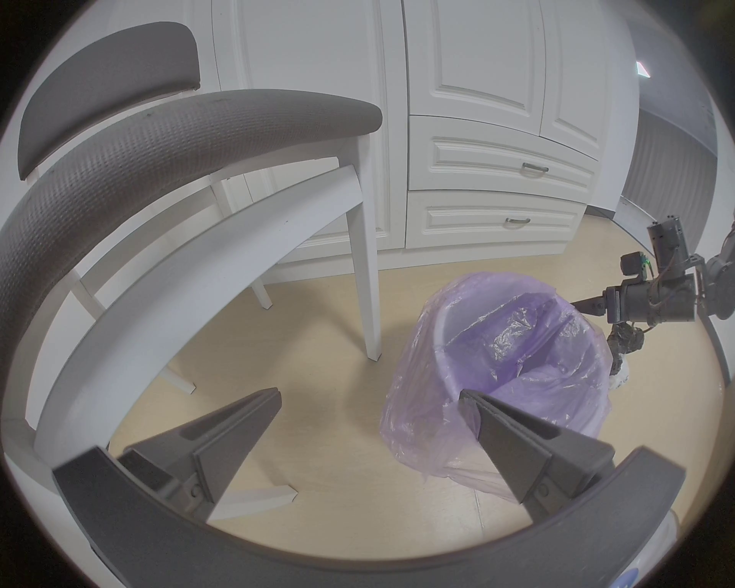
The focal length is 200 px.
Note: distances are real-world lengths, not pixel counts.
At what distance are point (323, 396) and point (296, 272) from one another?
0.407 m

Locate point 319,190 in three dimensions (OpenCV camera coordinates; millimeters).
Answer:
(-35, -77, 134)

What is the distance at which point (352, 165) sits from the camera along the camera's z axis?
16.7 centimetres

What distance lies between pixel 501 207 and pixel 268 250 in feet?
2.217

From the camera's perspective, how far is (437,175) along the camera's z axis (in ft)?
1.449

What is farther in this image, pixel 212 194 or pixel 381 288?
pixel 381 288

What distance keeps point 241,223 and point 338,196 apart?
94 mm

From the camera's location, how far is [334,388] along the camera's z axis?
1.294 feet

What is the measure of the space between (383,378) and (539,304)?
1.054 ft

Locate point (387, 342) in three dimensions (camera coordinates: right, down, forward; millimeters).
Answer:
(49, 115, 470)

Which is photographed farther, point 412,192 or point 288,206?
point 412,192

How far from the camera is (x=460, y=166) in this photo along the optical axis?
1.397 feet

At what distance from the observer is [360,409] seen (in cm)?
36.1

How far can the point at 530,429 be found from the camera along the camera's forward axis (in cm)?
4.8

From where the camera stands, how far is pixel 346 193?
16.4 centimetres

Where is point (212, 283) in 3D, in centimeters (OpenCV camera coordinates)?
(-7.4, -0.5, 8.1)

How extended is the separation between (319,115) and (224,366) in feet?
1.881

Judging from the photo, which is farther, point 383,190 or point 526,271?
point 526,271

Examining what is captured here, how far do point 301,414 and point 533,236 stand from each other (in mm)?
925

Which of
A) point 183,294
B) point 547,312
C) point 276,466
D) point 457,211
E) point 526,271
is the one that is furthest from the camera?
point 526,271

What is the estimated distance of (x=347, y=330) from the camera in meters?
0.504

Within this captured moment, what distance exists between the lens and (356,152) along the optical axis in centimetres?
15.9

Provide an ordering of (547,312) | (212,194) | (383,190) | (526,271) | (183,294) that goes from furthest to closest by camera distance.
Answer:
(526,271)
(383,190)
(212,194)
(547,312)
(183,294)
